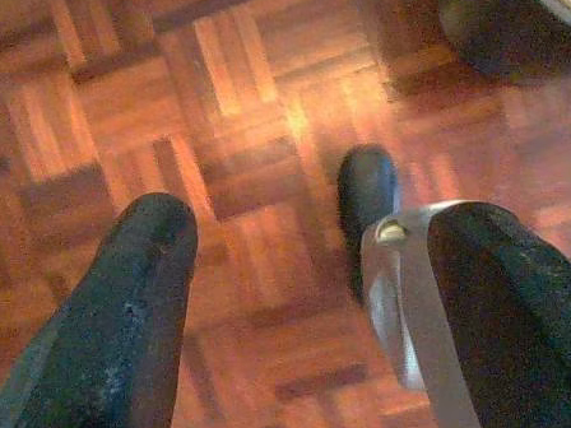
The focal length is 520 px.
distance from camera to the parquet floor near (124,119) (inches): 25.4
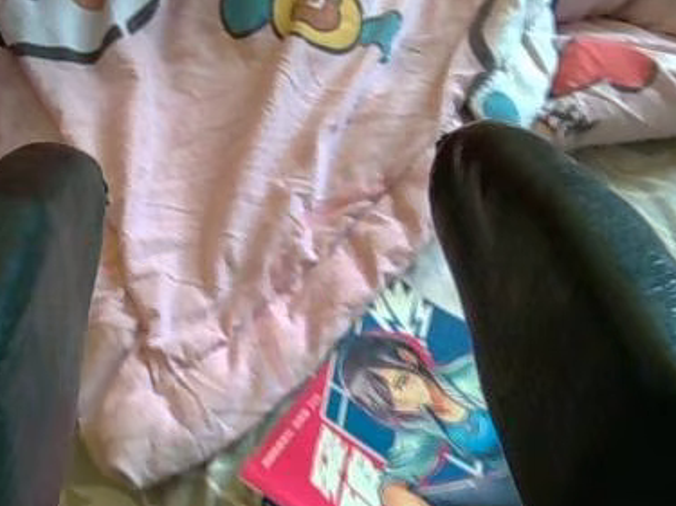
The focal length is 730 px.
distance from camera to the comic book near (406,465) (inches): 14.4
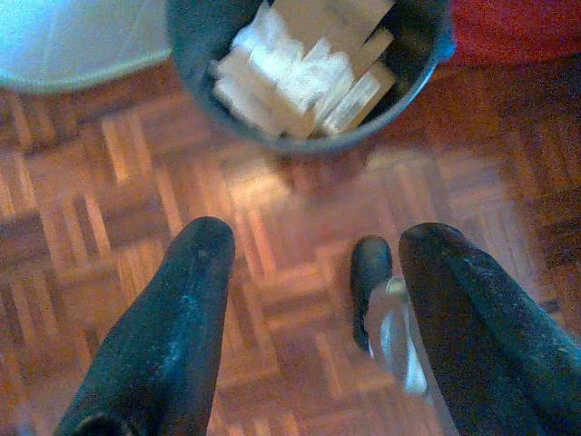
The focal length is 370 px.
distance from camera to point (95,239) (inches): 26.2
